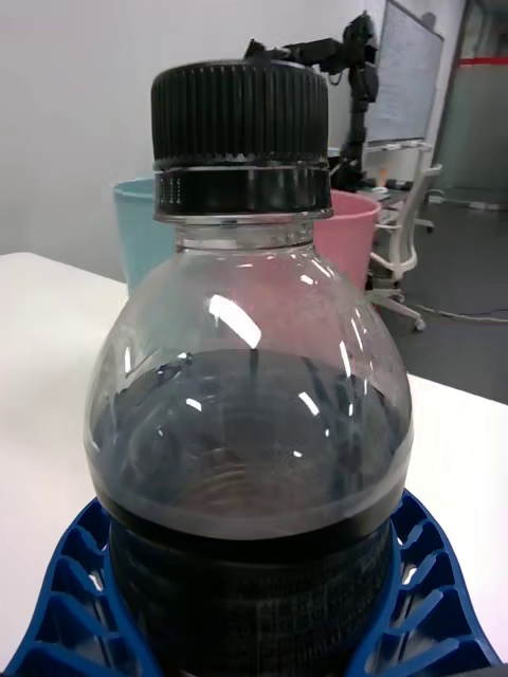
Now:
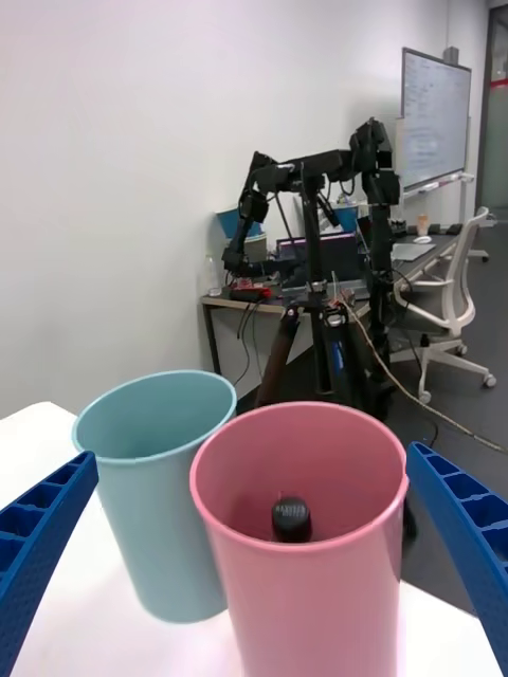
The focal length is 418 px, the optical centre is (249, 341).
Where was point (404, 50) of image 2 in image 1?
[388, 1]
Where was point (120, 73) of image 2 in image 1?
out of view
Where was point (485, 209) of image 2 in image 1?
[440, 165]
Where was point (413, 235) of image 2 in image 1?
[371, 186]
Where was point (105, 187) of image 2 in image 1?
[84, 72]
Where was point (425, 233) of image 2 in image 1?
[383, 184]
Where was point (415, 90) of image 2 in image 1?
[392, 45]
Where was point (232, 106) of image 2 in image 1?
[218, 17]
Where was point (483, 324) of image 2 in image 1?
[420, 281]
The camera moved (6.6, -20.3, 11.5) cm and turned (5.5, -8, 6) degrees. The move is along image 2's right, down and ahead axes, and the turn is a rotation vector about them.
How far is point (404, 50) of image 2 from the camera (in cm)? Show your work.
Match in image 1: (388, 1)
Lens distortion: too large to triangulate
Depth by eye ~ 269.5 cm
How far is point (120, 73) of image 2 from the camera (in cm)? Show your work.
Match in image 1: out of view, so can't triangulate
Depth by eye ~ 155.5 cm
